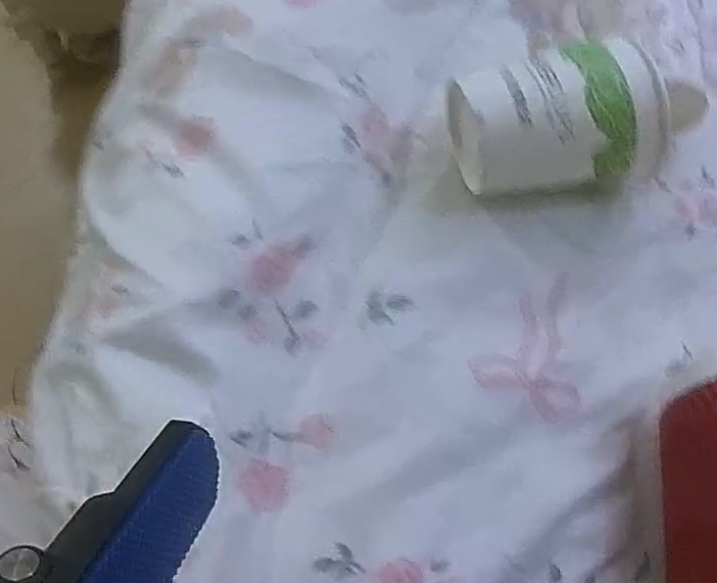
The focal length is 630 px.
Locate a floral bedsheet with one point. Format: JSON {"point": [375, 310]}
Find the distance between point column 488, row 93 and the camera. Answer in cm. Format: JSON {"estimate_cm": 23.6}
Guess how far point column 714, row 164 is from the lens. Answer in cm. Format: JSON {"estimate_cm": 28.4}
